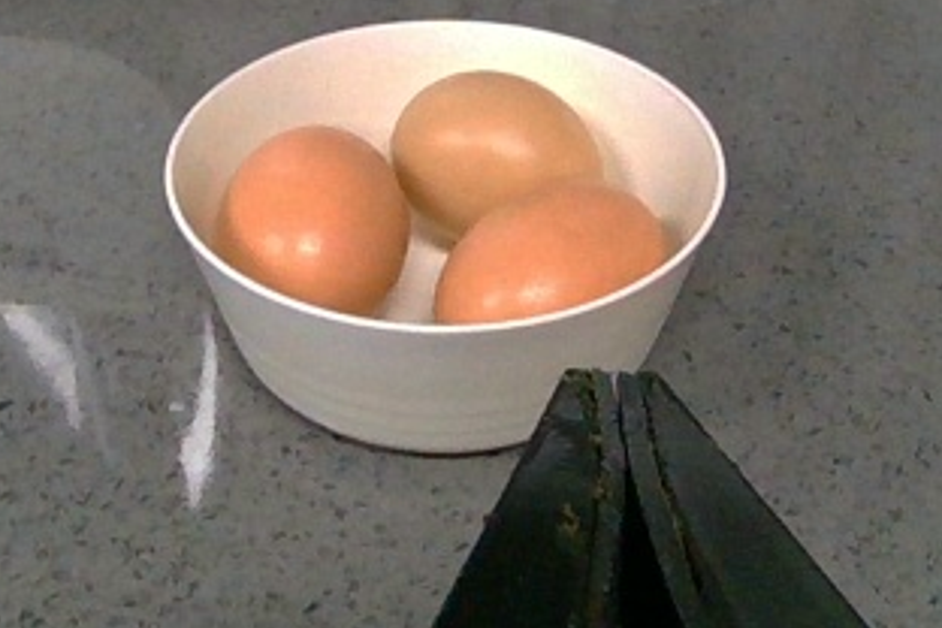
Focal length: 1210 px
1. Is the white bowl at (394, 378) less broad than 5 centimetres?
A: No B: Yes
A
2. Looking at the picture, is the brown egg at (312, 224) down or up from the white bowl at (394, 378)? Just say which.
A: up B: down
A
